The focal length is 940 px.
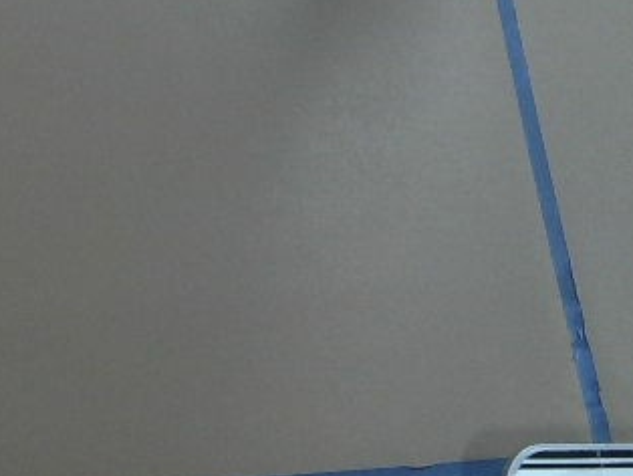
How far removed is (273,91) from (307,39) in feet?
0.120

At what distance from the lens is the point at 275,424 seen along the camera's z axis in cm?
41.6

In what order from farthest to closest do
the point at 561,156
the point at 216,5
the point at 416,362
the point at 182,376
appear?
the point at 561,156 > the point at 216,5 > the point at 416,362 > the point at 182,376

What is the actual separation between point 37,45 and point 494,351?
0.264 m

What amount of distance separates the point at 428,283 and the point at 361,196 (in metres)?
0.053

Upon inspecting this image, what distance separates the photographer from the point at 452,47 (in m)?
0.512

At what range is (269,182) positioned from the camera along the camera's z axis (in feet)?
1.487

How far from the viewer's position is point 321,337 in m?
0.436

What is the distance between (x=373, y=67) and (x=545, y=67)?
0.326 ft

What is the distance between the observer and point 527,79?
0.521 m

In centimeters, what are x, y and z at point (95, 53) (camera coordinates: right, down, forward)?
(-10.6, -8.9, 44.7)

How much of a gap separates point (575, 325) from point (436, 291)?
0.243 ft

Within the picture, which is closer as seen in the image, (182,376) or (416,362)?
(182,376)

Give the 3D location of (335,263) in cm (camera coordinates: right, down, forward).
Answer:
(0.9, 1.2, 45.0)

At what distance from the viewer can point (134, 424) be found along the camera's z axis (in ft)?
1.299

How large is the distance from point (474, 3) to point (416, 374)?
0.693 feet

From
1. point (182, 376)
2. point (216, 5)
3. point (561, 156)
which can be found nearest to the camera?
point (182, 376)

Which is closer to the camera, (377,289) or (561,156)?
(377,289)

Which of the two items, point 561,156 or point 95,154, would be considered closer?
point 95,154

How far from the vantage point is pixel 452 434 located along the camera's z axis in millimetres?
440

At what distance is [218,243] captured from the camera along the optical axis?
1.427ft

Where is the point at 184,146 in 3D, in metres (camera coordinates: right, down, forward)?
(-0.063, -0.044, 0.446)

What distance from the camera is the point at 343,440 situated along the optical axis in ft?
1.388
